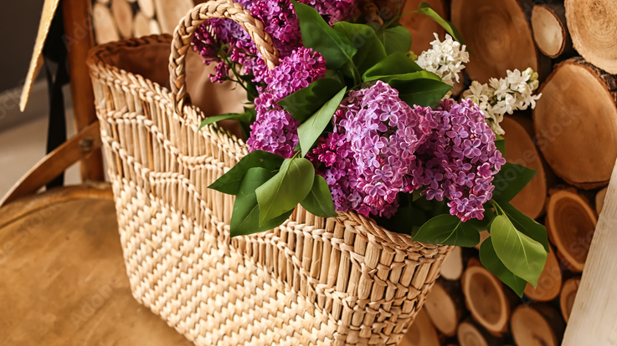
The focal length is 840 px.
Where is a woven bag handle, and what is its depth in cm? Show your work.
Position in the image: (198, 21)
Opposite edges: (168, 65), (254, 17)
Apparent size = sqrt((254 - 168)**2 + (65 - 17)**2) = 98 px
Physical size ~ 9.2 cm
Depth = focal length * physical size / apparent size = 840 * 9.2 / 98 = 78.9 cm
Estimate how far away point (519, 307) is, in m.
1.04
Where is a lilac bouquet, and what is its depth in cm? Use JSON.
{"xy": [358, 111], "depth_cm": 70.8}
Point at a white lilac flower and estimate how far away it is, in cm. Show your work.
Position in the image: (504, 95)
Opposite edges: (477, 104), (539, 83)
Apparent size = sqrt((539 - 477)**2 + (104 - 83)**2) = 65 px
Physical size ~ 6.4 cm
Depth = focal length * physical size / apparent size = 840 * 6.4 / 65 = 82.7 cm
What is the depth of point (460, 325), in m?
1.14
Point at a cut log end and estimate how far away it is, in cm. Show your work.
Position in the image: (580, 123)
Opposite edges: (578, 58), (582, 186)
Apparent size = sqrt((582 - 578)**2 + (186 - 58)**2) = 128 px
Physical size ~ 13.6 cm
Depth = focal length * physical size / apparent size = 840 * 13.6 / 128 = 89.2 cm
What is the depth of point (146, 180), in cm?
97.9
